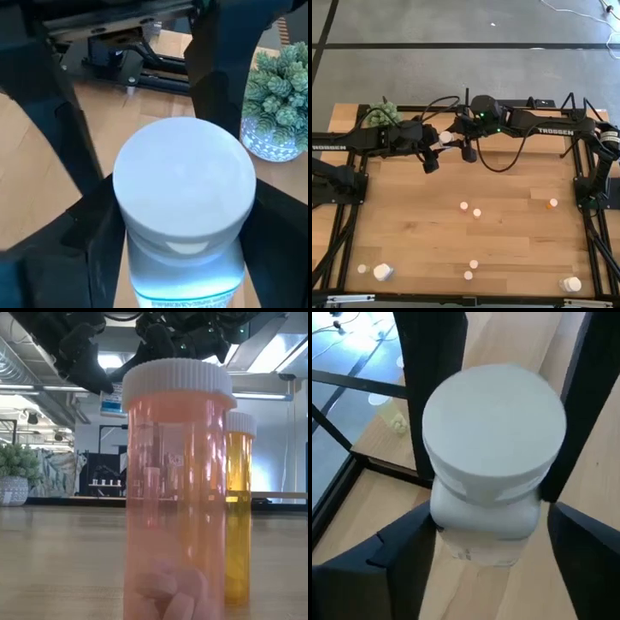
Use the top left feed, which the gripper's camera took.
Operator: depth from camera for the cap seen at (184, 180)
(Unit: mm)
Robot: 82 millimetres
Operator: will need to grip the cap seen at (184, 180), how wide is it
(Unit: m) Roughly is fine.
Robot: 0.04 metres
